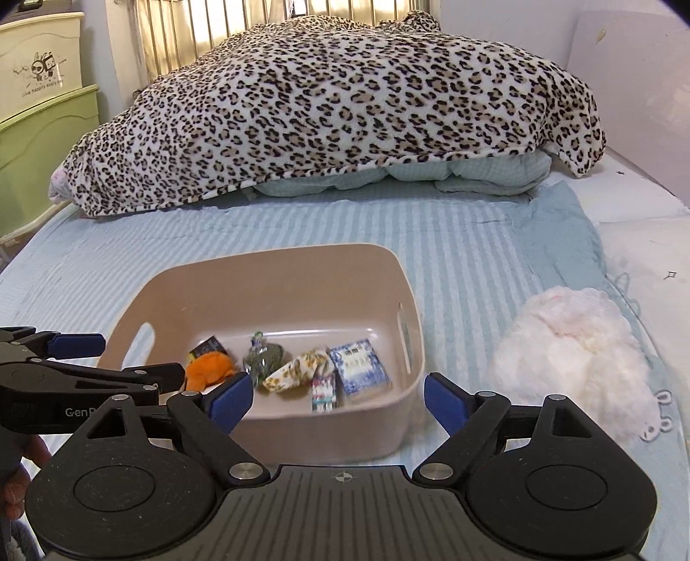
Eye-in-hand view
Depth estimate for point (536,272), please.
I'd say 45.1 cm.
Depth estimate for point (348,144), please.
I'd say 57.4 cm.
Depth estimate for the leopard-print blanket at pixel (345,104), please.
I'd say 52.2 cm.
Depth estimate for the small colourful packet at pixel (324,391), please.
I'd say 31.4 cm.
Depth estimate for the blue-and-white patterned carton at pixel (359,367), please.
I'd say 33.6 cm.
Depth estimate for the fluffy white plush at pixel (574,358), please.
I'd say 22.0 cm.
